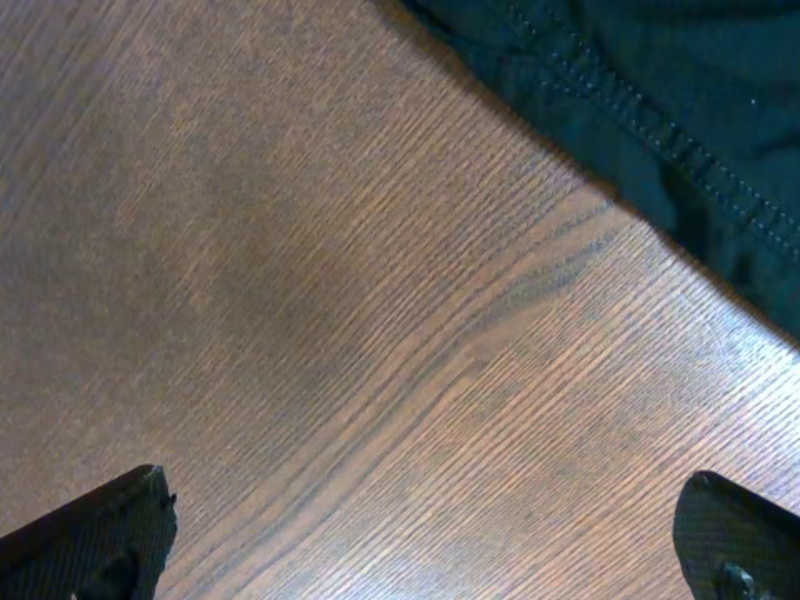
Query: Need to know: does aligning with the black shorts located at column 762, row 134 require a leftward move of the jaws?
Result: Nope
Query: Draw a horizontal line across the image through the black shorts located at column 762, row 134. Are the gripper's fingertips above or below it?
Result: Below
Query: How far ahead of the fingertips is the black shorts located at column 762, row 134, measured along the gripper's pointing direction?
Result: 4.2 in
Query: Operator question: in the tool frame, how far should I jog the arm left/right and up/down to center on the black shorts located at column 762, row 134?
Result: Right: 4.3 in, up: 1.9 in
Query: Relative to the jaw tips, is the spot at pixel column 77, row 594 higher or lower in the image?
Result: Lower
